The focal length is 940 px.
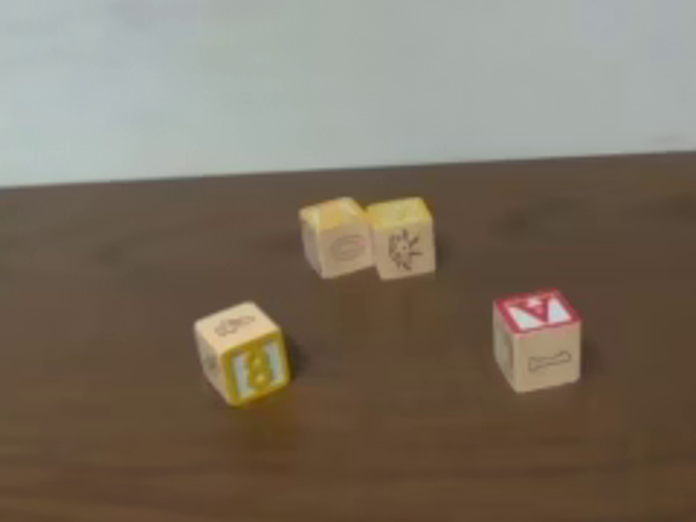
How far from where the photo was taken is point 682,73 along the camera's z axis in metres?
0.562

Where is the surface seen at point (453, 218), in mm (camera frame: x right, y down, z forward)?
(61, -23, 541)

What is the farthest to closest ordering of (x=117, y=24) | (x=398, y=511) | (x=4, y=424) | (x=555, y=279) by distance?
(x=117, y=24)
(x=555, y=279)
(x=4, y=424)
(x=398, y=511)

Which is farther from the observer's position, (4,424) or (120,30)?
(120,30)

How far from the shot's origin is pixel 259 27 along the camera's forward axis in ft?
1.918

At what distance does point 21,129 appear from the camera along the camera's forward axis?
64.0cm

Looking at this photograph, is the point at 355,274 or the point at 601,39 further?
the point at 601,39

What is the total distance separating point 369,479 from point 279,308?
14.0 centimetres

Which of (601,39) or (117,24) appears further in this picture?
(117,24)

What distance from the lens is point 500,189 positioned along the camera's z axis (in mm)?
565

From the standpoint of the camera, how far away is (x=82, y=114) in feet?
2.063

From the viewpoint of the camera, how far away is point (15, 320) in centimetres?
49.9

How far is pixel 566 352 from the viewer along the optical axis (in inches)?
15.16

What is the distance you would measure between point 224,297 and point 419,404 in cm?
14.1

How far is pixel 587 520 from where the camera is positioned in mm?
324

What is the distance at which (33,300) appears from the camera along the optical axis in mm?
516

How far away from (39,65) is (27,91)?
21mm

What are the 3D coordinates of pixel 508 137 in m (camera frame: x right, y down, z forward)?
(0.102, -0.077, 0.595)

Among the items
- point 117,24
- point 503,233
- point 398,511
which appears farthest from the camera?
point 117,24

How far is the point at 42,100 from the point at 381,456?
0.383 meters

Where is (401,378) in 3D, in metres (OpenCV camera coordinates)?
(0.024, 0.052, 0.410)

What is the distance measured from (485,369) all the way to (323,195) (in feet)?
0.703

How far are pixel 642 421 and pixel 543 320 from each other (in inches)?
2.20
